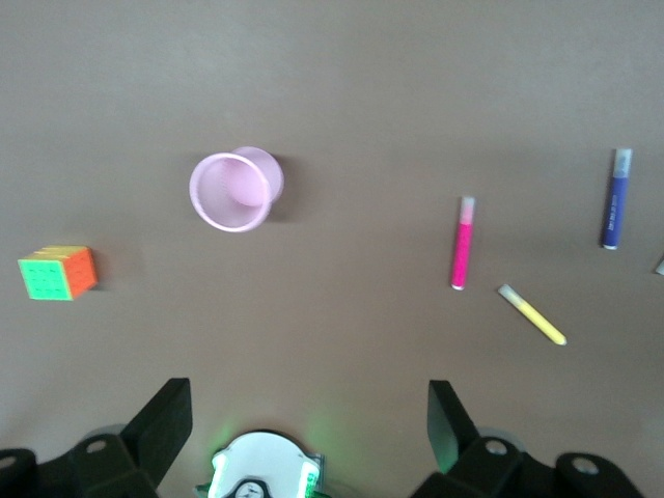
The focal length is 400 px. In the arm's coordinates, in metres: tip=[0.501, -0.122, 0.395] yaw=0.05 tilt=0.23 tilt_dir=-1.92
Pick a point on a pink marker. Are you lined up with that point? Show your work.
Pink marker: at (464, 232)
Going straight down, the gripper lands at: (353, 211)
Gap right in the image ≈ 0.150 m
Gap up in the image ≈ -0.030 m
Image right, in the arm's axes = (cos(yaw), sin(yaw)) = (cos(0.05), sin(0.05)) = (0.999, 0.050)
Image up, in the arm's axes = (-sin(yaw), cos(yaw)) = (-0.050, 0.999)
Move = gap right × image right + gap up × image up = 0.150 × (0.999, 0.050) + (-0.030) × (-0.050, 0.999) = (0.151, -0.022) m
Goal = tip + move = (0.501, -0.122) + (0.151, -0.022) = (0.652, -0.144) m
Length of the move = √(0.151² + (-0.022)²) = 0.153 m
Lined up (within 0.02 m)? 0.153 ≥ 0.02, so no
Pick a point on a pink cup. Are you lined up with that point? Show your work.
Pink cup: at (236, 186)
Going straight down, the gripper lands at: (353, 211)
Gap right in the image ≈ -0.157 m
Gap up in the image ≈ 0.037 m
Image right, in the arm's axes = (cos(yaw), sin(yaw)) = (cos(0.05), sin(0.05)) = (0.999, 0.050)
Image up, in the arm's axes = (-sin(yaw), cos(yaw)) = (-0.050, 0.999)
Move = gap right × image right + gap up × image up = -0.157 × (0.999, 0.050) + 0.037 × (-0.050, 0.999) = (-0.159, 0.029) m
Goal = tip + move = (0.501, -0.122) + (-0.159, 0.029) = (0.342, -0.093) m
Length of the move = √((-0.159)² + 0.029²) = 0.162 m
Lined up (within 0.02 m)? 0.162 ≥ 0.02, so no
